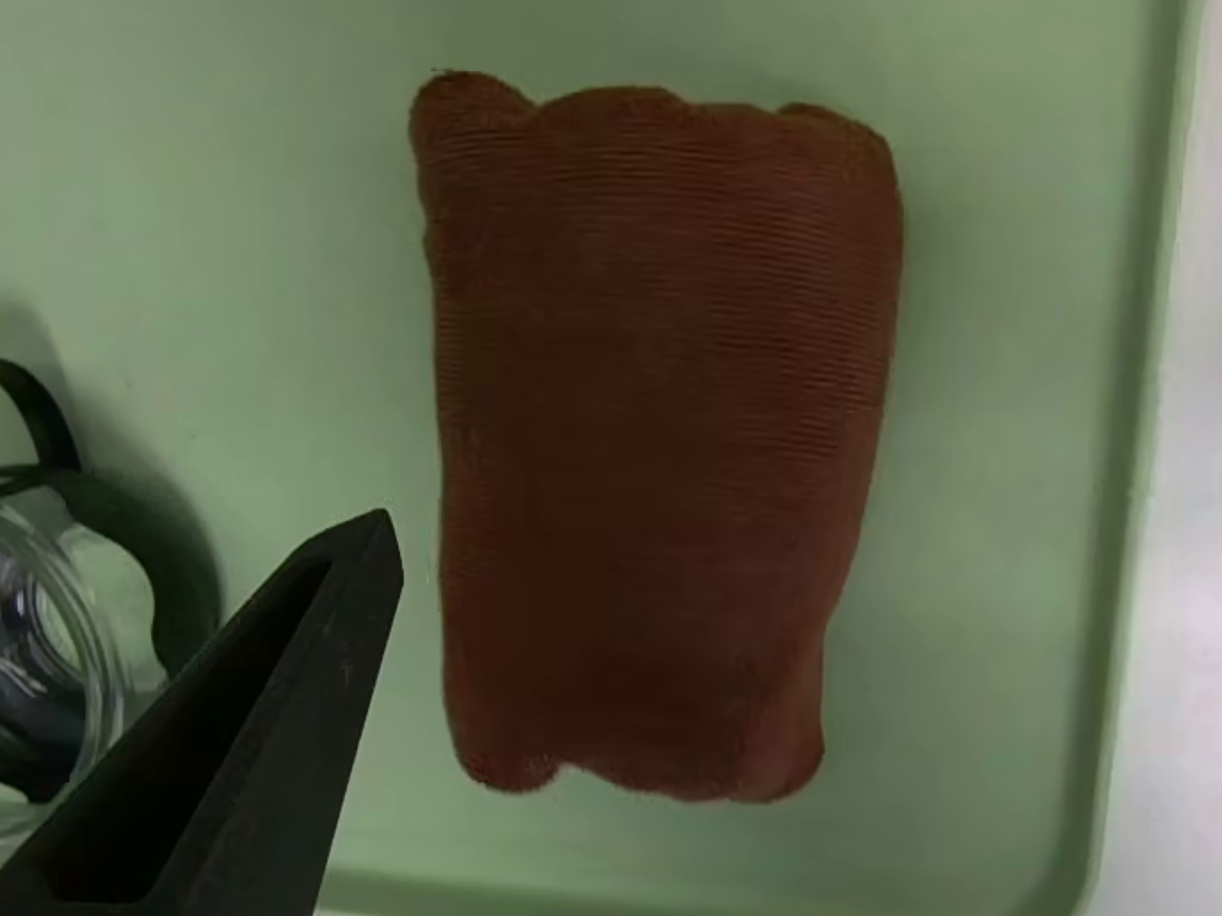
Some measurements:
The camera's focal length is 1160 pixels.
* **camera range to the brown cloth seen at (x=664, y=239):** 17.5 centimeters.
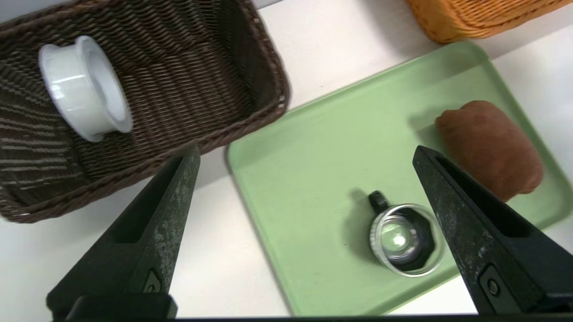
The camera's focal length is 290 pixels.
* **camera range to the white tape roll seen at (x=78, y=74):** 27.6 centimeters.
